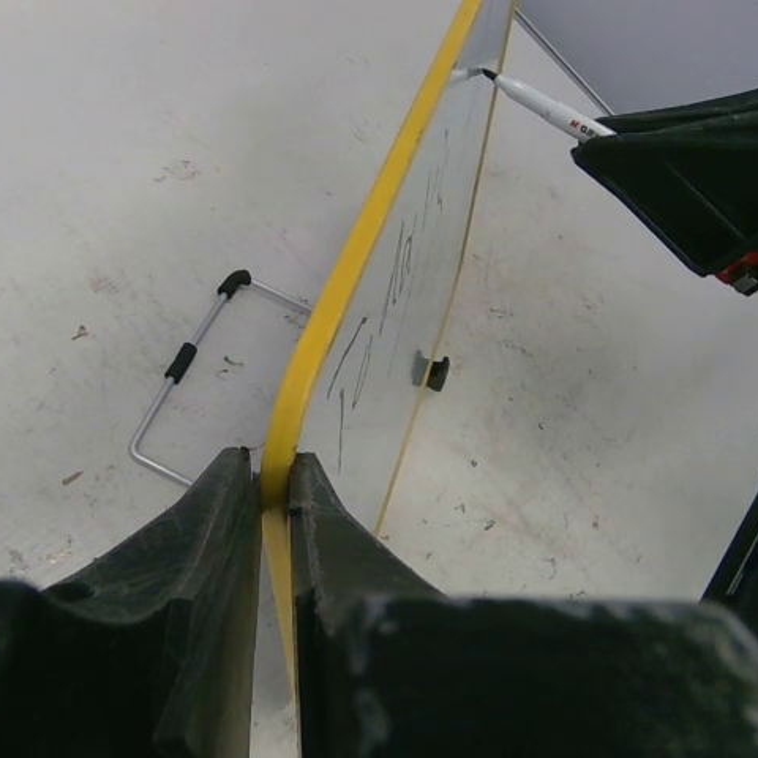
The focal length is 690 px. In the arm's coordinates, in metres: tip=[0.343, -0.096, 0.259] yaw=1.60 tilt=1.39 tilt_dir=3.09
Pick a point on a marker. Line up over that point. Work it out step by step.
Marker: at (580, 127)
Where the gripper would land: (271, 465)
Error right in the image ~ 0.154 m
Error up in the image ~ 0.197 m
Image right, in the arm's axes = (cos(yaw), sin(yaw)) = (cos(1.60), sin(1.60)) = (-0.029, 1.000)
Image up, in the arm's axes = (-sin(yaw), cos(yaw)) = (-1.000, -0.029)
Move = error right * image right + error up * image up = 0.154 * (-0.029, 1.000) + 0.197 * (-1.000, -0.029) = (-0.201, 0.148) m
Goal = tip + move = (0.343, -0.096) + (-0.201, 0.148) = (0.142, 0.052) m
Length of the move = sqrt((-0.201)**2 + 0.148**2) = 0.250 m
Lined up to begin with (within 0.02 m)? 0.250 >= 0.02, so no
